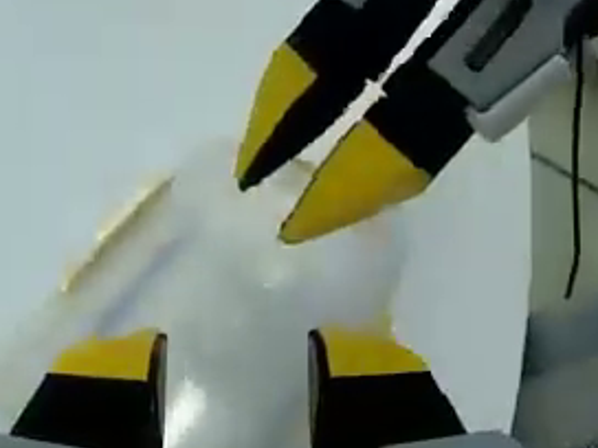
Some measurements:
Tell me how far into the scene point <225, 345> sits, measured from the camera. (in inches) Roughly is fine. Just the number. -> 9
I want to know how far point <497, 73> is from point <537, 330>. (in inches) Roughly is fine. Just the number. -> 10
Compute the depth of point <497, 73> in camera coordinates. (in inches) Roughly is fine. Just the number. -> 4
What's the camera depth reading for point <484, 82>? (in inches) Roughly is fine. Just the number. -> 5
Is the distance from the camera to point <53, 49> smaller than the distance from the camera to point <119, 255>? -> No
